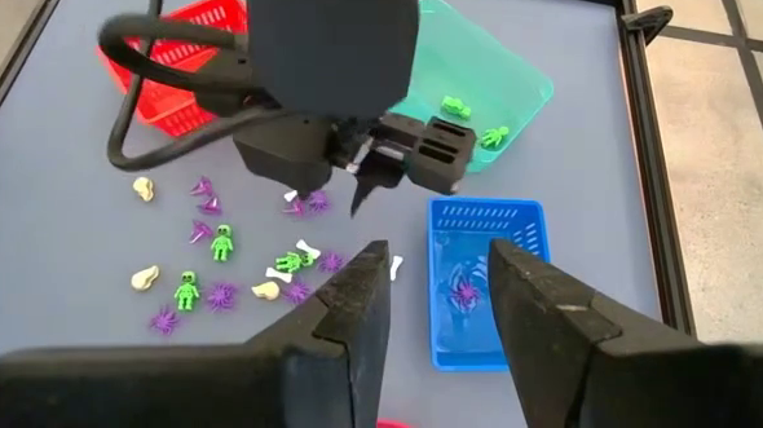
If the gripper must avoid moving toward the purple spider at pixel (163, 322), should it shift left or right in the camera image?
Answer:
right
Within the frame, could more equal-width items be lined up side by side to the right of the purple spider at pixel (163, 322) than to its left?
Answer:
yes
